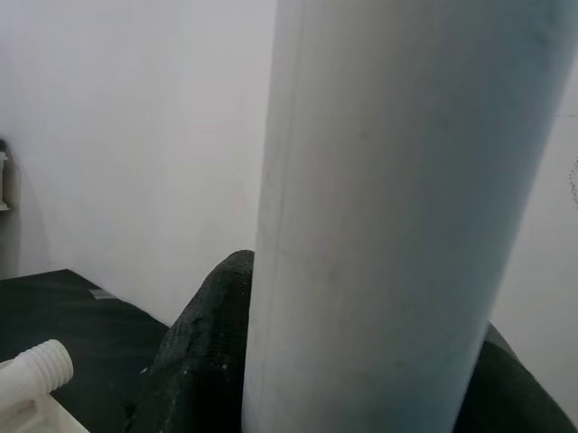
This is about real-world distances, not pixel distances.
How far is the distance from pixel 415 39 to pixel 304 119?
19 millimetres

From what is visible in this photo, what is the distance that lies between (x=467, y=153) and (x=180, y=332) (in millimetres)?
57

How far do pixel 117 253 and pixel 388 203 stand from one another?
840mm

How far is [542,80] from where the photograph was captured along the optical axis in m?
0.06

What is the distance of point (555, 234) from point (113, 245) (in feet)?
2.59

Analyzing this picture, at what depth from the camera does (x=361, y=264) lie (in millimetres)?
57

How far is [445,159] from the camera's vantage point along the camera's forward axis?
54 millimetres

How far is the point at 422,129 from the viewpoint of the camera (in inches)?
2.06

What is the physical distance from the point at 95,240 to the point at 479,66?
3.032ft

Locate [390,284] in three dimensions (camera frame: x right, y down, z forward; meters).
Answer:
(0.016, 0.011, 0.058)

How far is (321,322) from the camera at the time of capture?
6.1 cm

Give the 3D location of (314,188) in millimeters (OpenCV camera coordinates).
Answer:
(4, -4, 57)

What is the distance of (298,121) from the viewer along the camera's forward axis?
0.188ft

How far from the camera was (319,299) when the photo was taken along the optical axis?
0.198 ft

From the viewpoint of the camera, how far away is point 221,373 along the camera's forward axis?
0.200ft

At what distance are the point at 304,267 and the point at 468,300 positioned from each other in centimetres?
2.9

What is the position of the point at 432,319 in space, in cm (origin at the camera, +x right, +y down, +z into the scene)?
(2.3, 1.7, 6.1)

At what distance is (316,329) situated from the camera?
0.06 metres
